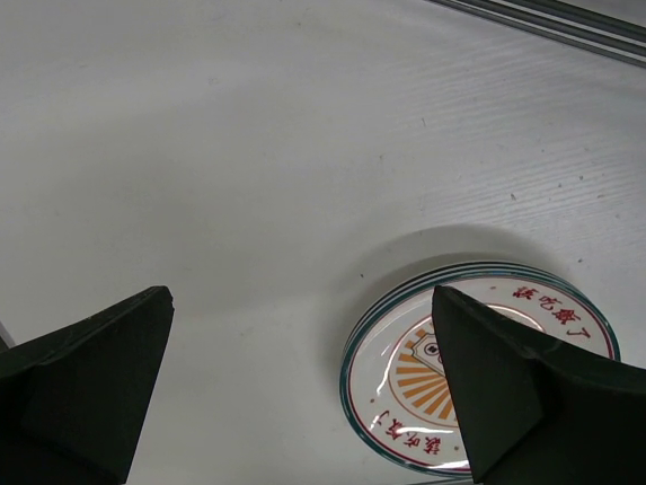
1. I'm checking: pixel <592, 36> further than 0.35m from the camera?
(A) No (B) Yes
A
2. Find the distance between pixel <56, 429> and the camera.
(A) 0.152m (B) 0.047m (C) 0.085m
C
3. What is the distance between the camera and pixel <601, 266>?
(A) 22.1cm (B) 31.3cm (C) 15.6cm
B
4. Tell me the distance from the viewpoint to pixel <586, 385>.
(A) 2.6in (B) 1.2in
A
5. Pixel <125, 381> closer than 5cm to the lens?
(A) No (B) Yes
A
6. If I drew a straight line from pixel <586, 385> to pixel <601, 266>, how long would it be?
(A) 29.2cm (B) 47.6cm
A
